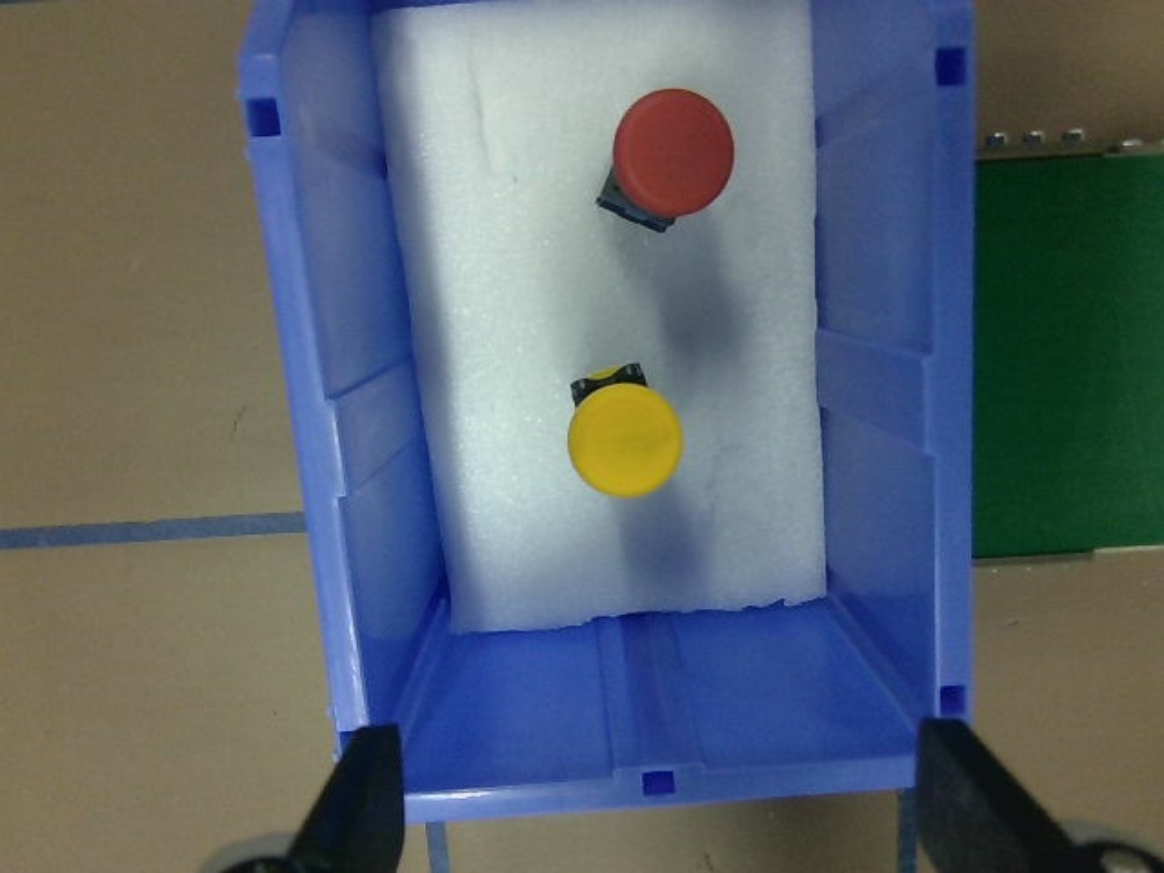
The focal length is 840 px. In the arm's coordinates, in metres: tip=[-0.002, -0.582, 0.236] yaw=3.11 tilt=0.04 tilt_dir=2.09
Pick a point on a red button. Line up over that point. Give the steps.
Red button: pixel (673, 140)
Going straight down, the gripper lands at: (609, 504)
Error right in the picture ≈ 0.019 m
Error up in the picture ≈ 0.134 m
Picture right, in the arm's axes = (cos(yaw), sin(yaw)) = (cos(3.11), sin(3.11)) = (-1.000, 0.032)
Picture up, in the arm's axes = (-sin(yaw), cos(yaw)) = (-0.032, -1.000)
Move = error right * picture right + error up * picture up = 0.019 * (-1.000, 0.032) + 0.134 * (-0.032, -1.000) = (-0.023, -0.133) m
Goal = tip + move = (-0.002, -0.582) + (-0.023, -0.133) = (-0.025, -0.715) m
Distance to move = sqrt((-0.023)^2 + (-0.133)^2) = 0.135 m
Lined up before the move (within 0.02 m)? 0.135 >= 0.02, so no
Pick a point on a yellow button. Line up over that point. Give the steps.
Yellow button: pixel (624, 428)
Going straight down, the gripper lands at: (609, 504)
Error right in the picture ≈ 0.003 m
Error up in the picture ≈ 0.043 m
Picture right, in the arm's axes = (cos(yaw), sin(yaw)) = (cos(3.11), sin(3.11)) = (-1.000, 0.032)
Picture up, in the arm's axes = (-sin(yaw), cos(yaw)) = (-0.032, -1.000)
Move = error right * picture right + error up * picture up = 0.003 * (-1.000, 0.032) + 0.043 * (-0.032, -1.000) = (-0.004, -0.043) m
Goal = tip + move = (-0.002, -0.582) + (-0.004, -0.043) = (-0.006, -0.625) m
Distance to move = sqrt((-0.004)^2 + (-0.043)^2) = 0.043 m
Lined up before the move (within 0.02 m)? 0.043 >= 0.02, so no
